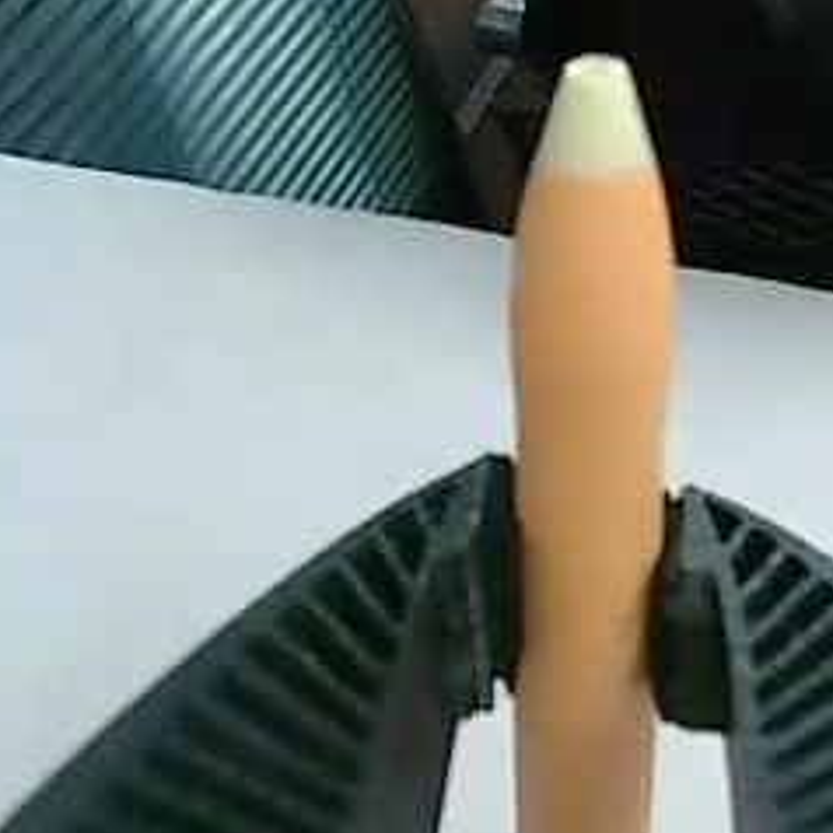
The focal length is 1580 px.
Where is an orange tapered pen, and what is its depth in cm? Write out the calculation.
Location: (593, 257)
Endpoints: (524, 582), (650, 588)
Apparent span = sqrt((650 - 524)^2 + (588 - 582)^2) = 126 px
Physical span: about 1.0 cm
Distance from the camera = focal length * physical span / apparent span = 1580 * 1.0 / 126 = 12.5 cm
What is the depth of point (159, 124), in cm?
103.3
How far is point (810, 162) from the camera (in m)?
0.739
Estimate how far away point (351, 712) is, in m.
0.102
